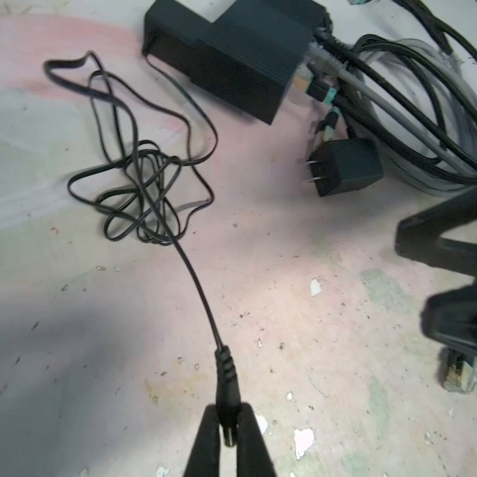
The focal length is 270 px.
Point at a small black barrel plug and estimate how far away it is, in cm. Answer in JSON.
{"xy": [225, 384], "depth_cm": 8.8}
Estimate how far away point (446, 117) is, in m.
0.322
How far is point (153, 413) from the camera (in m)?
0.148
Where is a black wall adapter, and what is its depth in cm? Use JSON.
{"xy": [344, 171], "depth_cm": 20.7}
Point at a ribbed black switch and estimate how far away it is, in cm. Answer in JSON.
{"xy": [243, 66], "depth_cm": 17.6}
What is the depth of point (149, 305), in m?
0.164
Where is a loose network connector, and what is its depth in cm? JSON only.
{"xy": [455, 372], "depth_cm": 20.5}
